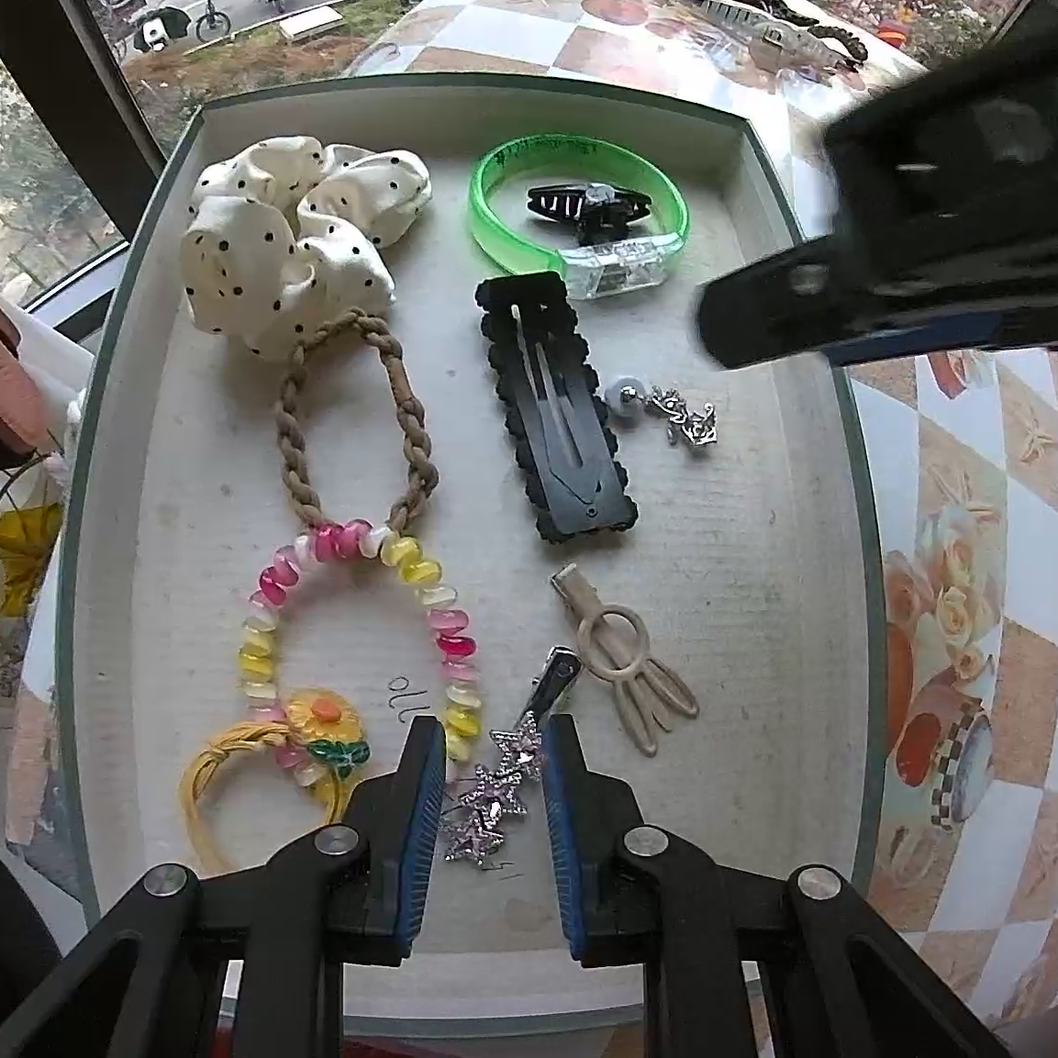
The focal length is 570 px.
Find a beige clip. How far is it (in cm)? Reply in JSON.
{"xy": [627, 659], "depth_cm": 14.8}
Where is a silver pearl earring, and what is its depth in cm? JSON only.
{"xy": [663, 411], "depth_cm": 15.7}
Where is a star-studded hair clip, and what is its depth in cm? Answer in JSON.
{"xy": [503, 787], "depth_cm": 14.1}
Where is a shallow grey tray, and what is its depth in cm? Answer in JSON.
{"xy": [810, 549], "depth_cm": 15.4}
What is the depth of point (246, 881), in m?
0.07
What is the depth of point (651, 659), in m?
0.15
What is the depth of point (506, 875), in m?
0.14
